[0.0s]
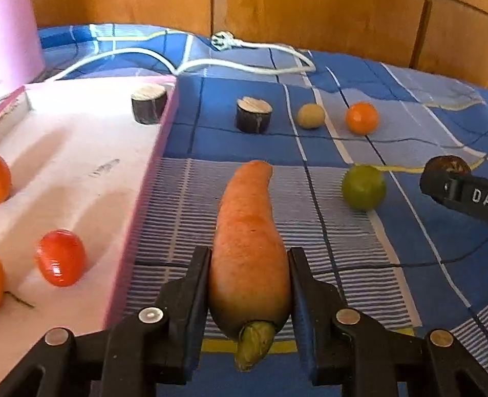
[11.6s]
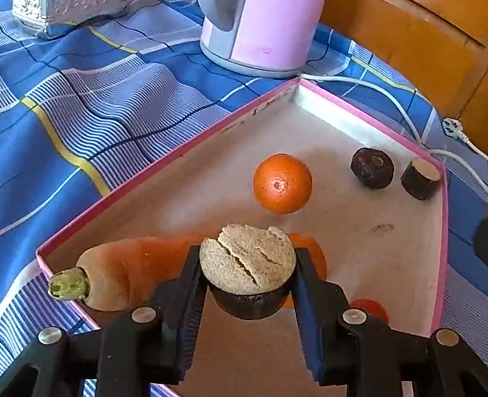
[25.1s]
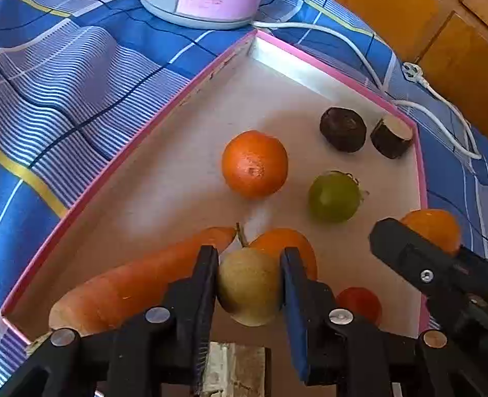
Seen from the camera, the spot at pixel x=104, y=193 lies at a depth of 141 mm.
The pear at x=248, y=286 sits 103 mm from the camera.
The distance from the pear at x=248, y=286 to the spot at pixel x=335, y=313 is 32 mm.
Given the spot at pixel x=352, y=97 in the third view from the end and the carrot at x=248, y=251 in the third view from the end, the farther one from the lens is the spot at pixel x=352, y=97 in the third view from the end.
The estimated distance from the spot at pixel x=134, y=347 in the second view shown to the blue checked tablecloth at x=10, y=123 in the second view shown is 233 mm.
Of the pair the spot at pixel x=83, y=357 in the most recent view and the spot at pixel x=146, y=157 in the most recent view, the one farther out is the spot at pixel x=146, y=157 in the most recent view.
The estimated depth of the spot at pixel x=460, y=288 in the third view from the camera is 84 mm.
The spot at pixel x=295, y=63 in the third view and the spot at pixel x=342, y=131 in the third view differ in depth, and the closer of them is the spot at pixel x=342, y=131 in the third view.
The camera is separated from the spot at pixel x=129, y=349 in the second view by 66 mm.
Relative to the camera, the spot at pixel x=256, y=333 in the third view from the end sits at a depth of 88 mm.
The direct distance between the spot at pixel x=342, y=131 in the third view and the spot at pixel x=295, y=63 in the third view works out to 93 mm.
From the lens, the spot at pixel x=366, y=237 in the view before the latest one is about 222 mm away.
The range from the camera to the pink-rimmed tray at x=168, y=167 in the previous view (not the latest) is 188 mm.
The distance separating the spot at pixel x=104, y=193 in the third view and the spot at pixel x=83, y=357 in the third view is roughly 90 mm.
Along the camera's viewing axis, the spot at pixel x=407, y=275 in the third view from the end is 172 mm out.
